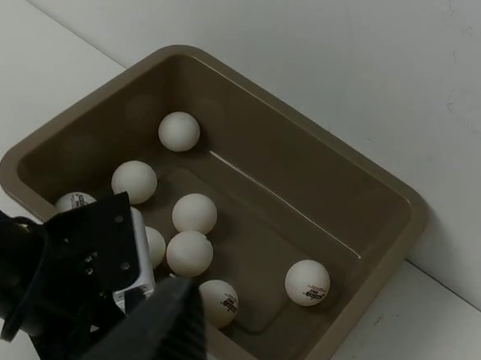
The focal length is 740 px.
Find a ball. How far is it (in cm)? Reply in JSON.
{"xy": [178, 128], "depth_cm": 73.1}
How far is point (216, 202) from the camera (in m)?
0.722
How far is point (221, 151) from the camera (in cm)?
75.5
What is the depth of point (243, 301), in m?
0.659
